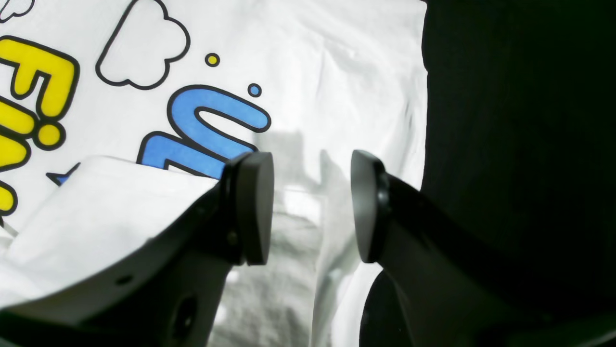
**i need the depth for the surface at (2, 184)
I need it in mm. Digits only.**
152

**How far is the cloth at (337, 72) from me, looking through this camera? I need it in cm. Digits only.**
21.6

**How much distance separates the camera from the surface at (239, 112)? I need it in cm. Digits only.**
19.4

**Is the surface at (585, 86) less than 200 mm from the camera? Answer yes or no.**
No

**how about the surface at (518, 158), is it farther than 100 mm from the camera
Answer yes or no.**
Yes

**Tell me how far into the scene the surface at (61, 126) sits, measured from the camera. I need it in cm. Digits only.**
16.3

